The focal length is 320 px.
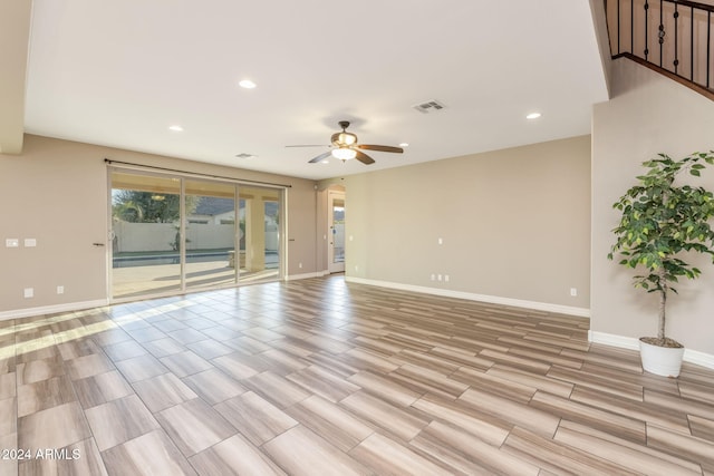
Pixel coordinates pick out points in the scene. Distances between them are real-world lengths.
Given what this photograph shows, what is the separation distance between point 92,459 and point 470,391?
256 centimetres

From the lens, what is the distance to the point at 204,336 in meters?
3.97

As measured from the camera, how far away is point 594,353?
3.41 meters

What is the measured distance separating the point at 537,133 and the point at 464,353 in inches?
139

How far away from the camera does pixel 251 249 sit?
795cm

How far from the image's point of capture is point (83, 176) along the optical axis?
5.34m

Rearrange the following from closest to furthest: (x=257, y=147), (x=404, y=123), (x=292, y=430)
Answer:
(x=292, y=430), (x=404, y=123), (x=257, y=147)

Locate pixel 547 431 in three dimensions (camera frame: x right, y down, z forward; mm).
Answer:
(1245, 1271, 2104)

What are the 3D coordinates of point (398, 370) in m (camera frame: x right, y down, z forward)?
(0.39, 1.25, 3.01)

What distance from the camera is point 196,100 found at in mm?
3570

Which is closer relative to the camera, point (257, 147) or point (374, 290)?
point (257, 147)

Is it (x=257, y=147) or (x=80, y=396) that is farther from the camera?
(x=257, y=147)

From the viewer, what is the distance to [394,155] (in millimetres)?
6199

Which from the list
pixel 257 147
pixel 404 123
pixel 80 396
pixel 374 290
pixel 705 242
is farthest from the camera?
pixel 374 290

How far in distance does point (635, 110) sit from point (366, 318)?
409 centimetres

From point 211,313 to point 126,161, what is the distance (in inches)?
129

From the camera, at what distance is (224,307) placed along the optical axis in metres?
5.44

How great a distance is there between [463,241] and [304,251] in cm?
442

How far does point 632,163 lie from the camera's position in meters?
3.49

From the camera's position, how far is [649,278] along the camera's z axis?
3.07 m

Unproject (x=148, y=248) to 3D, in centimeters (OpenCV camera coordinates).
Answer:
(-404, 19, 624)

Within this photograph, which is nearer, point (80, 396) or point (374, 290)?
point (80, 396)

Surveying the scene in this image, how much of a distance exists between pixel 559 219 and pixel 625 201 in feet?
6.90
